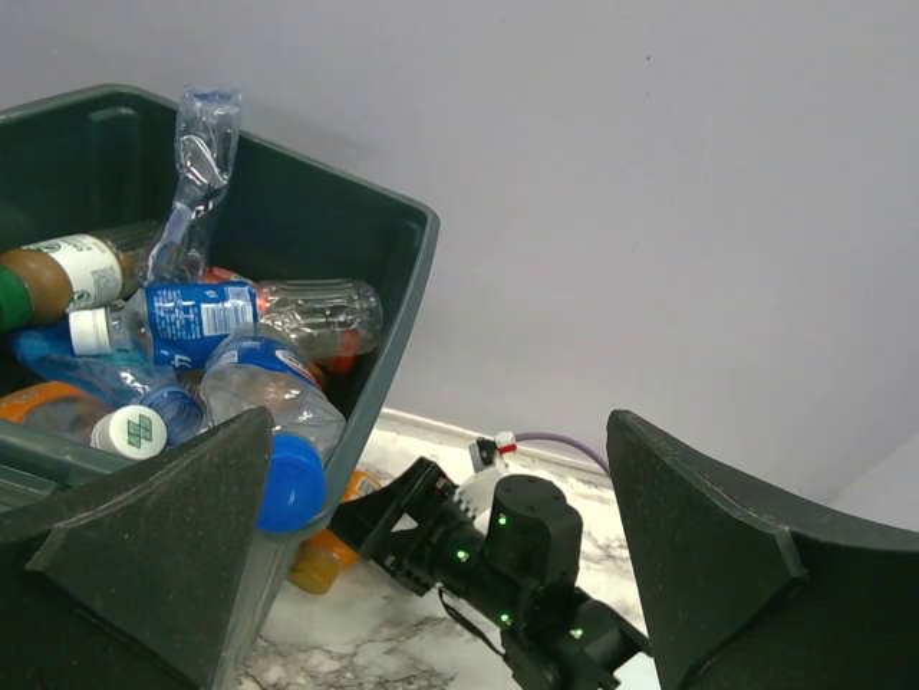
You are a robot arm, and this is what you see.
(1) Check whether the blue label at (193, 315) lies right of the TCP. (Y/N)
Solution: N
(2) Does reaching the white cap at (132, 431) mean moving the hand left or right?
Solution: That's left.
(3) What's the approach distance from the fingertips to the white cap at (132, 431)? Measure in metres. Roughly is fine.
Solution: Approximately 0.07 m.
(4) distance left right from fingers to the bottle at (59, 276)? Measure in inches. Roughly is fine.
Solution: It comes to 10 in left.
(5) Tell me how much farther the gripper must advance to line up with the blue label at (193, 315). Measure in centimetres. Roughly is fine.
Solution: 18 cm more.
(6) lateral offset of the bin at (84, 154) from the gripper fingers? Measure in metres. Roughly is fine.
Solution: Roughly 0.27 m left for the bin at (84, 154).
